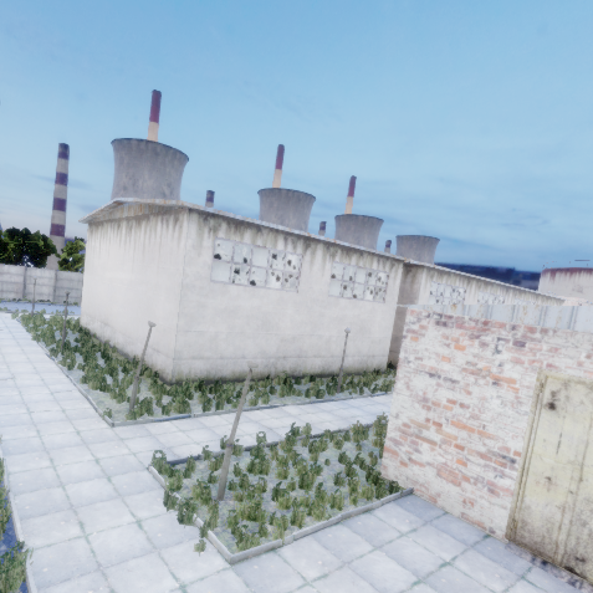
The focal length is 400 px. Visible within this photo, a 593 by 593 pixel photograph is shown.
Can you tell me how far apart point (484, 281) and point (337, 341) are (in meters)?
19.0

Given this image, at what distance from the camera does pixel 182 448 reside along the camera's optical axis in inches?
443

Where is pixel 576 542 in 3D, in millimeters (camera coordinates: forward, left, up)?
(8291, -5650, -5041)

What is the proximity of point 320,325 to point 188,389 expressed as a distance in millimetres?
9267

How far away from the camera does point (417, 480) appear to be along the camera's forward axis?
10853 mm

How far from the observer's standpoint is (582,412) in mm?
8507

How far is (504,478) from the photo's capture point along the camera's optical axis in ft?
30.7

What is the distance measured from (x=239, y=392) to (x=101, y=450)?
7.48m

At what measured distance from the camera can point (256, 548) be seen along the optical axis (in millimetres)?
7195

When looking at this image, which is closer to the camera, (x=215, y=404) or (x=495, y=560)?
(x=495, y=560)

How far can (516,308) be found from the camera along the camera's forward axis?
9.38 meters

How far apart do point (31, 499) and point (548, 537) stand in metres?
11.0

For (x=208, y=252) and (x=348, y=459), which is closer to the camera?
(x=348, y=459)

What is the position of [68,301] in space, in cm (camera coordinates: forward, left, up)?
(4327, 2601, -66)

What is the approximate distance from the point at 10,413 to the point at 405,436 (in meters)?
12.2

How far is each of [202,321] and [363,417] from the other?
8392mm

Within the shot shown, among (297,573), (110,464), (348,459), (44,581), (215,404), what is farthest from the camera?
(215,404)

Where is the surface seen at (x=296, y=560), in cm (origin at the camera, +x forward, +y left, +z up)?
(729, 1, -506)

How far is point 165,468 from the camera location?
953 cm

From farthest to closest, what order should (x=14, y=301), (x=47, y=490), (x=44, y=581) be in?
(x=14, y=301) > (x=47, y=490) > (x=44, y=581)

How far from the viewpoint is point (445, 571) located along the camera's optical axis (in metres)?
7.78

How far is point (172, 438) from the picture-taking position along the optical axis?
11870 millimetres

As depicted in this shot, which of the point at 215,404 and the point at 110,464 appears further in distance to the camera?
the point at 215,404
